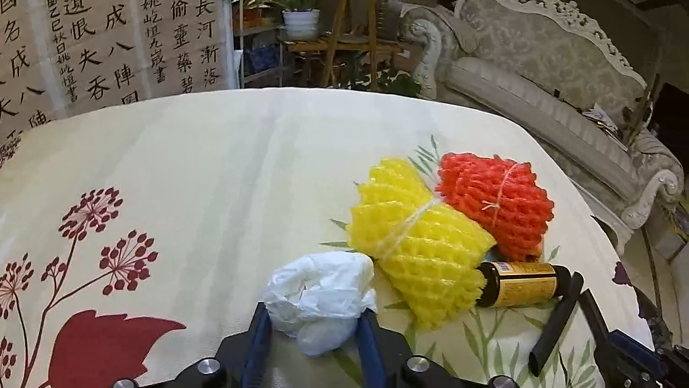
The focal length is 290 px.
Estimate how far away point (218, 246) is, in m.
0.154
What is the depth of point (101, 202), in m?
0.173
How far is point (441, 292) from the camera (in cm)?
10.8
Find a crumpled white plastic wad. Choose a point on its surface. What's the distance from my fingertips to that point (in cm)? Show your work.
Where the fingertips would meet: at (311, 314), depth: about 13.1 cm
Crumpled white plastic wad: at (320, 294), depth: about 10.4 cm
Ahead = object depth - fingertip depth = 10.4 - 13.1 = -2.7 cm
Right of the fingertips: about 0.3 cm
Down from the fingertips: about -1.4 cm
Distance = sqrt(ahead^2 + right^2 + down^2) = sqrt((-2.7)^2 + 0.3^2 + (-1.4)^2) = 3.1 cm
